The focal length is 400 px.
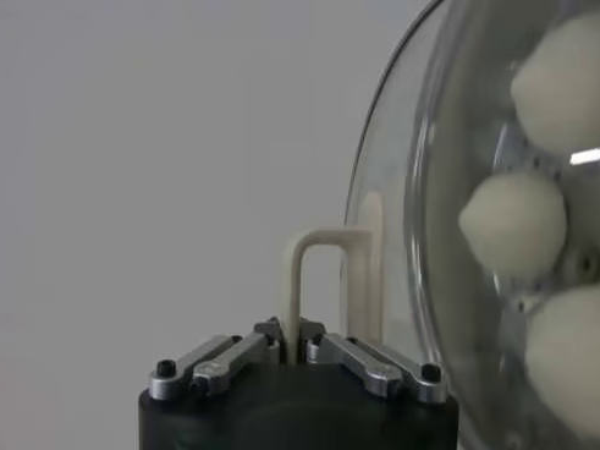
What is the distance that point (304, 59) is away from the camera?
1.656 feet

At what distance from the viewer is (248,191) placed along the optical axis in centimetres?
50.2

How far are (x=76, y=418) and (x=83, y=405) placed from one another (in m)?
0.02

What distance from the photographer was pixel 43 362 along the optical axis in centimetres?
48.0

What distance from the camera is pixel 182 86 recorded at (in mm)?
492

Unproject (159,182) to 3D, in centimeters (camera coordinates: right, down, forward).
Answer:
(-17.7, -5.3, 49.4)

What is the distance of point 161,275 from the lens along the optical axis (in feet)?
1.64

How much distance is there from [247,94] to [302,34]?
10.4cm

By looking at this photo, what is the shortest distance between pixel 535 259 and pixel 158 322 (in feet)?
1.38

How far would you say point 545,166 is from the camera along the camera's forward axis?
263 mm

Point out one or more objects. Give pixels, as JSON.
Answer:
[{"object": "glass", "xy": [429, 184]}]

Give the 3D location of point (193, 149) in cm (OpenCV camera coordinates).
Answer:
(-13.4, -9.4, 49.6)

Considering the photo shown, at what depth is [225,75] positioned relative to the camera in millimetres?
496

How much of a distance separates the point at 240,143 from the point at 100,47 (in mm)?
214

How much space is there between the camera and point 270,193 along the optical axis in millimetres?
503
